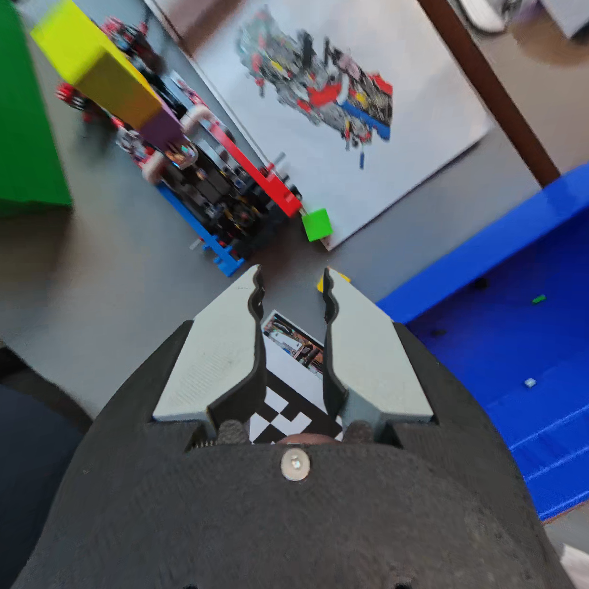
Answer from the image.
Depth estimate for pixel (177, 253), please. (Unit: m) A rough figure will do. about 0.28 metres
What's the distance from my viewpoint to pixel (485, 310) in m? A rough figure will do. about 0.27 metres
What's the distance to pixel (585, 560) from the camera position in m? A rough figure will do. about 0.22 metres
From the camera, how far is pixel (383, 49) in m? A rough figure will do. about 0.23 metres
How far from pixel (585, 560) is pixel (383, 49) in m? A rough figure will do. about 0.50 metres
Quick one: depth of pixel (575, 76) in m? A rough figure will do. about 0.23 metres
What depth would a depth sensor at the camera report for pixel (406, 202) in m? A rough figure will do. about 0.26 metres
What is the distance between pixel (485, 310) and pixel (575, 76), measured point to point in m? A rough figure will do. about 0.23 metres
